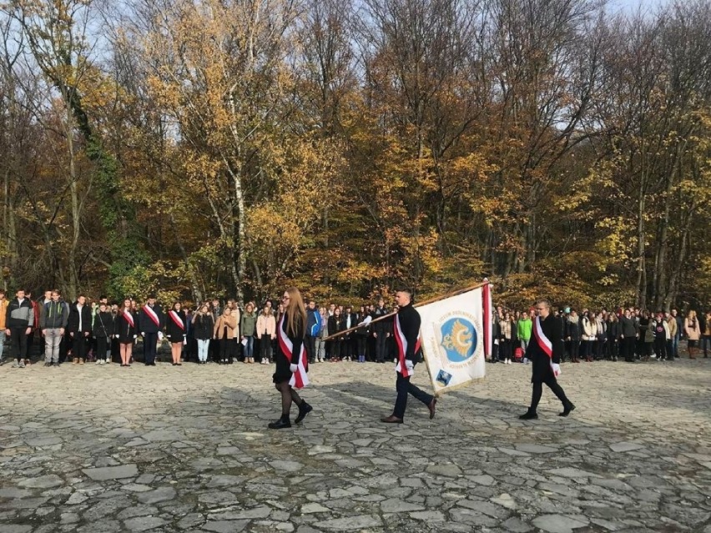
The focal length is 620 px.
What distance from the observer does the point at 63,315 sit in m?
16.5

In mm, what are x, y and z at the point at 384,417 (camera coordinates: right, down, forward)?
(437, 2295, 9453)

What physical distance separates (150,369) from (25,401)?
6.10 m

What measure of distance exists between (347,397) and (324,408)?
4.56 feet

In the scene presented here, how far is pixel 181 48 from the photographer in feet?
81.0

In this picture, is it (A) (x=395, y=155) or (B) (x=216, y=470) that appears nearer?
(B) (x=216, y=470)

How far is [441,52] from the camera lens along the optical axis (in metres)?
28.1

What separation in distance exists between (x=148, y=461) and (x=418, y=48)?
24858 millimetres

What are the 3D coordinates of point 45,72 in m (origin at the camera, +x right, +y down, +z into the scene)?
(-12.89, -8.08, 25.86)

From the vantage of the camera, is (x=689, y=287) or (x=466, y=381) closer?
(x=466, y=381)

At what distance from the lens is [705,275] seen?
29.2m

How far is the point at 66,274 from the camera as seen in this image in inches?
1239

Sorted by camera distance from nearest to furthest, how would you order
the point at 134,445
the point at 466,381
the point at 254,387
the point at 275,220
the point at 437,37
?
1. the point at 134,445
2. the point at 466,381
3. the point at 254,387
4. the point at 275,220
5. the point at 437,37

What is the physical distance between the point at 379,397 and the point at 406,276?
1572cm

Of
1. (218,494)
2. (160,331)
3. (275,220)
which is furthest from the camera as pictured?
(275,220)

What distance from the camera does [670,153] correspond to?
29469 millimetres

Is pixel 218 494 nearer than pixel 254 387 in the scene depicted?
Yes

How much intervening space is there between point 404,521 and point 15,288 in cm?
2835

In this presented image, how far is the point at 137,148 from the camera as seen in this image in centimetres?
2836

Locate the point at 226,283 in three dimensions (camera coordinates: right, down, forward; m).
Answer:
(-5.82, 0.75, 28.09)

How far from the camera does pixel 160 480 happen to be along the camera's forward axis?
603cm

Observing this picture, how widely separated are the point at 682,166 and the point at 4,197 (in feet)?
107

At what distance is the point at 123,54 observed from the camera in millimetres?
29859
